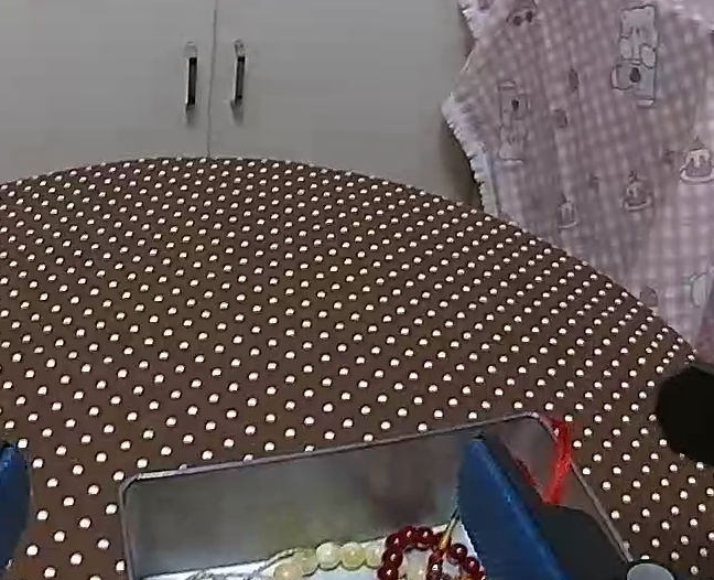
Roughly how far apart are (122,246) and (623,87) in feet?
2.37

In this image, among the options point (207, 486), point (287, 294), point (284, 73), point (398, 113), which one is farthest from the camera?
point (398, 113)

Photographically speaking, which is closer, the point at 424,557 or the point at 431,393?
the point at 424,557

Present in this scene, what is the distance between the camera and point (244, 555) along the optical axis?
8.59 inches

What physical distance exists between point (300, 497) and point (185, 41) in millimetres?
802

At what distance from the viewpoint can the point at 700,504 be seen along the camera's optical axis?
0.28 metres

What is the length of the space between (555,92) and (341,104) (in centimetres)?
33.0

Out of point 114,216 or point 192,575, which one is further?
point 114,216

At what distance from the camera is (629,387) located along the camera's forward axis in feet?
1.12

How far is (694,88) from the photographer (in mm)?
722

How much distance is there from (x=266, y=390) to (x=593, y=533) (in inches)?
8.93

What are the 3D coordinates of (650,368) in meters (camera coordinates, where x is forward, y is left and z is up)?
(0.355, -0.166, -0.044)

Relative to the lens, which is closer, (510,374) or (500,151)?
(510,374)

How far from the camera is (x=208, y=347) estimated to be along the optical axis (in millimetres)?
317

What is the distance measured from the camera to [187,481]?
18.3 cm

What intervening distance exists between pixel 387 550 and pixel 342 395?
3.64 inches

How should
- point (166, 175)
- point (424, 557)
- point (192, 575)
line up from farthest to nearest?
point (166, 175), point (424, 557), point (192, 575)

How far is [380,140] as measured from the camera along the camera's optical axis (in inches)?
42.85

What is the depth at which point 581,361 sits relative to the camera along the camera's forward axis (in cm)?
35.3

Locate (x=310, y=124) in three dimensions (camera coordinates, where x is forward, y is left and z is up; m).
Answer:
(1.020, 0.068, 0.254)

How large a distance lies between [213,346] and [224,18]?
27.08 inches

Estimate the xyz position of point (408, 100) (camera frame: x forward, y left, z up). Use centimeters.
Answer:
(106.3, -8.7, 30.1)

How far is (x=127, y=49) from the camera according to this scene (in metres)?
0.84
